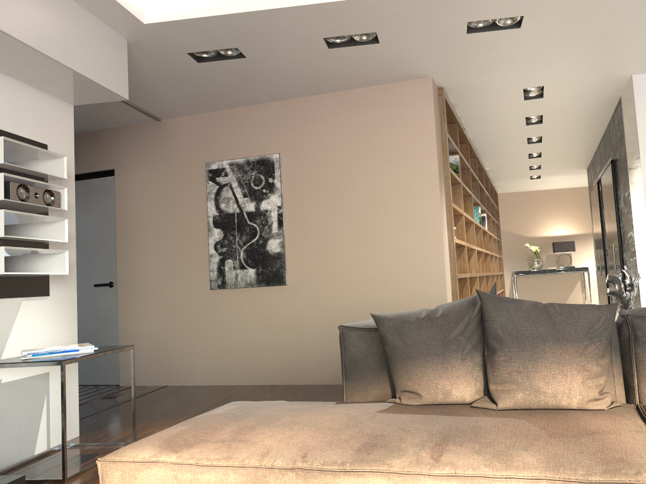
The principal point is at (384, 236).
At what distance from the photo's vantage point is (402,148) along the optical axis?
4.62m

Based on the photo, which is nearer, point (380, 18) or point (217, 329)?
point (380, 18)

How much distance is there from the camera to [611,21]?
12.3 feet

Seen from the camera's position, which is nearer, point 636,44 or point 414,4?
point 414,4

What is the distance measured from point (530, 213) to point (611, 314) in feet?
32.3

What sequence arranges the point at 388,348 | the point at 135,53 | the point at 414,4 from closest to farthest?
the point at 388,348 → the point at 414,4 → the point at 135,53

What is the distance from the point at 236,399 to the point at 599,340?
10.5 ft

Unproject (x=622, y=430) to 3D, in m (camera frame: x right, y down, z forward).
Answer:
(0.64, 0.53, 1.50)

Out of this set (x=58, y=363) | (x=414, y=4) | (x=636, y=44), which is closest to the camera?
(x=58, y=363)

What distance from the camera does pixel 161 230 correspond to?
523cm

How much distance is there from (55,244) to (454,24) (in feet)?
9.39

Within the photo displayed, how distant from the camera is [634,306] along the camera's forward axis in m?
5.66

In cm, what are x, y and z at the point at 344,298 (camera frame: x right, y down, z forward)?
(-34, 52, 469)

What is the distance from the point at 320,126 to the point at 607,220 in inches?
156

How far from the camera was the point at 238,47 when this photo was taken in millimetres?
3810

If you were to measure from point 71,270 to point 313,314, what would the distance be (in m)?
1.92

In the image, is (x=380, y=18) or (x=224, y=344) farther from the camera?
(x=224, y=344)

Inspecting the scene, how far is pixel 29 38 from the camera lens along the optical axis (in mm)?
2720

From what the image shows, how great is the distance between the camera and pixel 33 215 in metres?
2.89

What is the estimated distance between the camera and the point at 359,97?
4754 millimetres

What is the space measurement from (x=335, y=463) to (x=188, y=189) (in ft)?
13.9

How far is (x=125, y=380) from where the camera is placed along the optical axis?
5.24 m

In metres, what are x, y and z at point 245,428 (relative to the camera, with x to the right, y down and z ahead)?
(-0.43, 0.60, 1.73)
